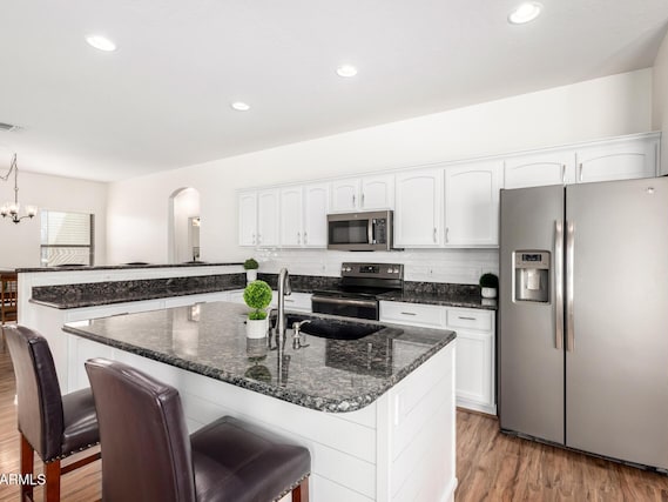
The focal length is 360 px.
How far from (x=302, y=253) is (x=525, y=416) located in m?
3.02

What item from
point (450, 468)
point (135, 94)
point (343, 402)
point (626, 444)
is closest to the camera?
point (343, 402)

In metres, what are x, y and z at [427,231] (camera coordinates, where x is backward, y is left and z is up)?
(-3.40, -0.89, 0.19)

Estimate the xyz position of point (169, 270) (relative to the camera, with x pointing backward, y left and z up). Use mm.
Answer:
(-4167, 1879, -228)

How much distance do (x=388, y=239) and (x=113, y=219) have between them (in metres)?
6.38

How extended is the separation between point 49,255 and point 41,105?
4.59 metres

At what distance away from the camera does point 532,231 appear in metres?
2.50

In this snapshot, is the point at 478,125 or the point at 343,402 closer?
the point at 343,402

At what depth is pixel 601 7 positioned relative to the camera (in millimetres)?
2037

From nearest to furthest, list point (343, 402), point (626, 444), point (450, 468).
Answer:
point (343, 402) → point (450, 468) → point (626, 444)

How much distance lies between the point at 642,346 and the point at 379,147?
290 cm

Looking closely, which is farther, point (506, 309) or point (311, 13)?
point (506, 309)

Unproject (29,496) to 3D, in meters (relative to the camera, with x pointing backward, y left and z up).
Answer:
(-1.60, 1.33, -1.07)

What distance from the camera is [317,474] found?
4.44ft

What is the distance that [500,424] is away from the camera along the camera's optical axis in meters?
2.62

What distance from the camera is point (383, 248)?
141 inches

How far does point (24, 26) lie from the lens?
7.34 ft

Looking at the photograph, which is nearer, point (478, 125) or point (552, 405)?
point (552, 405)

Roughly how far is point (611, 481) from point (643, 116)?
2.60 m

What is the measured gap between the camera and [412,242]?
3495 millimetres

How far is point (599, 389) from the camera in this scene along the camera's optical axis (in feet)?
7.45

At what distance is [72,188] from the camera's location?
280 inches

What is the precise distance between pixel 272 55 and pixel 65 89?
1962 mm
